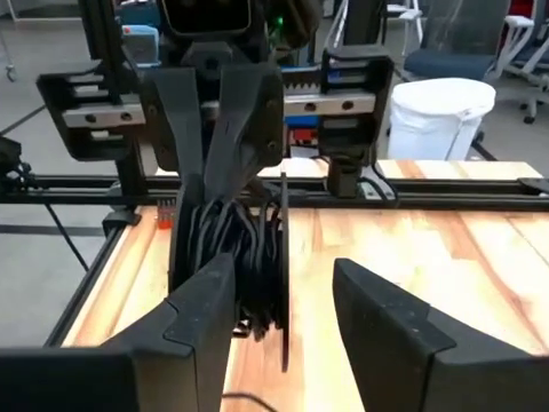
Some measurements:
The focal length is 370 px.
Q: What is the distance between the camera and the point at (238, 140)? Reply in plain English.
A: From the look of it, the point at (238, 140) is 15.3 centimeters from the camera.
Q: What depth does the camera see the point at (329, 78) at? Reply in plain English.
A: Looking through the camera, the point at (329, 78) is about 19.1 centimeters away.
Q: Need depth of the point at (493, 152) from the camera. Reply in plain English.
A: From the lens, the point at (493, 152) is about 260.9 centimeters away.
